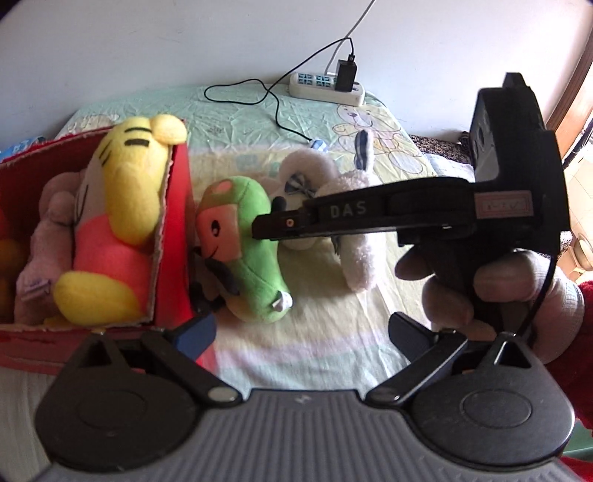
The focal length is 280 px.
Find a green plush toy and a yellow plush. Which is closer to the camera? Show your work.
Green plush toy: pixel (244, 263), depth: about 20.8 cm
Yellow plush: pixel (106, 288), depth: about 10.8 cm
Comparison: 10.8 < 20.8
Closer to the camera: yellow plush
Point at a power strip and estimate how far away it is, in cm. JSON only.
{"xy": [303, 86], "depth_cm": 52.5}
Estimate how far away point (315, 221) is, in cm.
13.7
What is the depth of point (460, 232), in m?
0.108
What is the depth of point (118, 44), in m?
0.374
